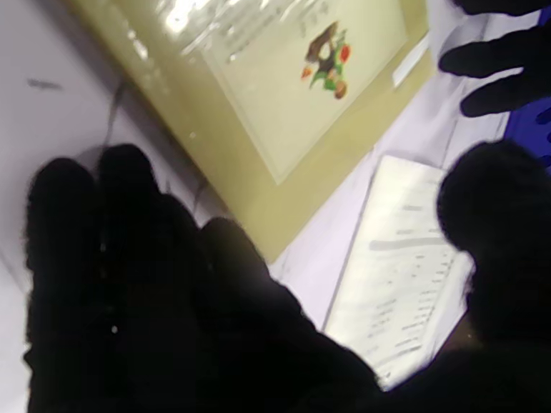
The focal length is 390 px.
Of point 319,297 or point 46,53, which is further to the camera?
point 319,297

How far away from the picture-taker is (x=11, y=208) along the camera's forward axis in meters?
0.105

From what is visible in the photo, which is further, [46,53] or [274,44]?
[274,44]

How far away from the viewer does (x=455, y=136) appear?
13.39 inches

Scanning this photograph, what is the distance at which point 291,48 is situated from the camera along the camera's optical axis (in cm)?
16.7

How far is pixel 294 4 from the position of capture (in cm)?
16.2

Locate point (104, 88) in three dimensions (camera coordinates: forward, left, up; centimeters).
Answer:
(11.7, 5.3, 3.7)

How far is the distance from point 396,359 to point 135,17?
36.0cm

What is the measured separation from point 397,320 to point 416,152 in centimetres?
14.9

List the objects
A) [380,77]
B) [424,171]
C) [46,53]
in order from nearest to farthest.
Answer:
[46,53]
[380,77]
[424,171]

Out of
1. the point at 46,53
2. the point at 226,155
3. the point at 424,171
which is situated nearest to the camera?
the point at 46,53

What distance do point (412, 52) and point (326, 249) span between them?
12.5cm

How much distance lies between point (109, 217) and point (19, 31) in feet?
0.179

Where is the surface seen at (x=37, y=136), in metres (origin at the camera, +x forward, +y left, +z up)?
(0.106, 0.069, 0.020)

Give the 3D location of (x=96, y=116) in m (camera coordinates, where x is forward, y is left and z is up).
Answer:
(0.117, 0.056, 0.028)

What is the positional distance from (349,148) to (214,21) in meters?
0.107

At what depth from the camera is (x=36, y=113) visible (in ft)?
0.343

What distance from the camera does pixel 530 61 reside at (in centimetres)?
22.2

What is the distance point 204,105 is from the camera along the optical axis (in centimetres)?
14.4

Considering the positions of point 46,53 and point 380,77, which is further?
point 380,77

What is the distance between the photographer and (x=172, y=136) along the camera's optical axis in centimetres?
14.0

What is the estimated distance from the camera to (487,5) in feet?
0.779

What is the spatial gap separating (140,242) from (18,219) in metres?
0.044
